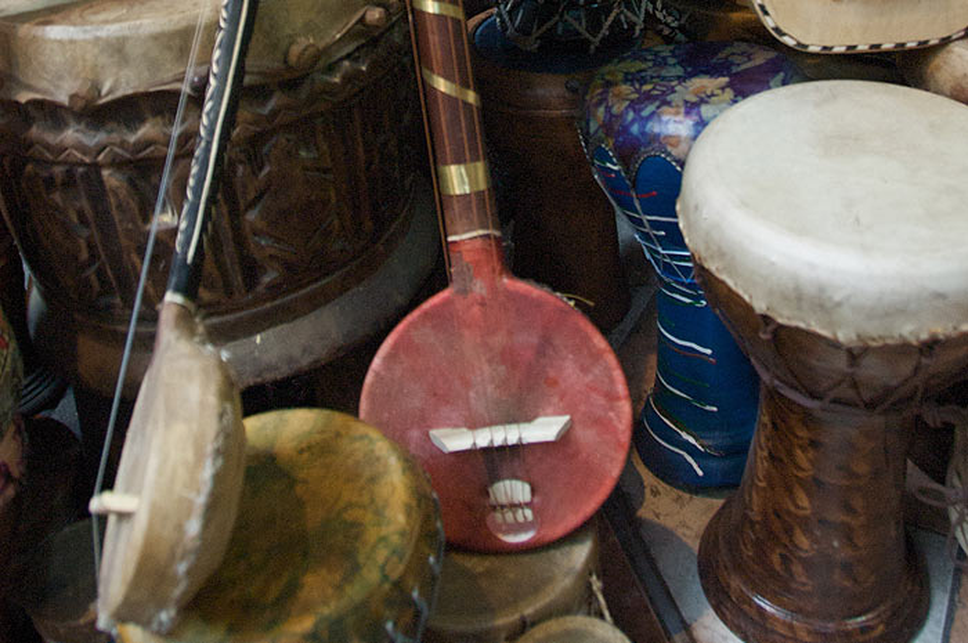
The span of the round drum head at (495, 390) from edge to edge is 20.7 centimeters.
At full length, the floral painted drum at (646, 192) measures close to 37.2 centimeters.
Lengthwise, the gold metal band on neck at (450, 87) comes in at around 5.0 centimeters.
The estimated distance from the drum shell at (551, 184) to the gold metal band on neck at (450, 87) is 39.0 centimeters.
